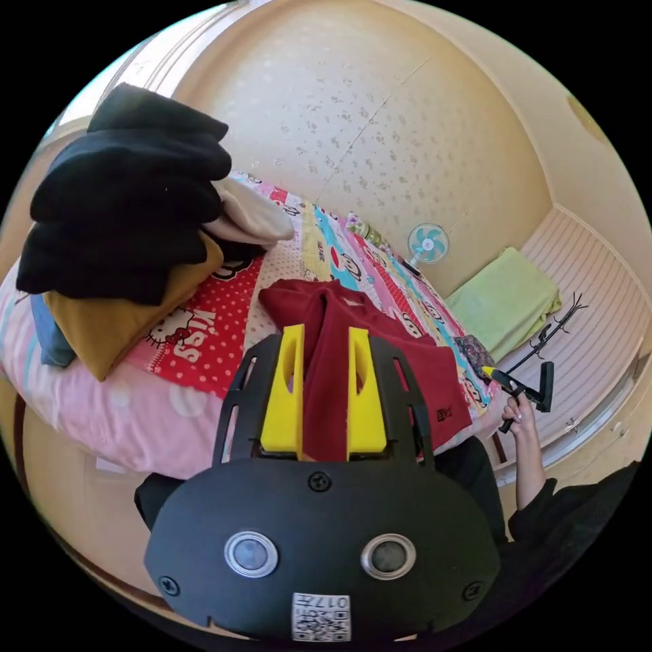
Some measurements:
closer to camera (point column 174, row 254 vs point column 419, row 310) = point column 174, row 254
more distant: point column 341, row 244 or point column 355, row 223 = point column 355, row 223
point-to-point distance point column 253, row 208–point column 341, row 244 = 75.0 cm
farther one between point column 253, row 208 and point column 404, row 177 = point column 404, row 177
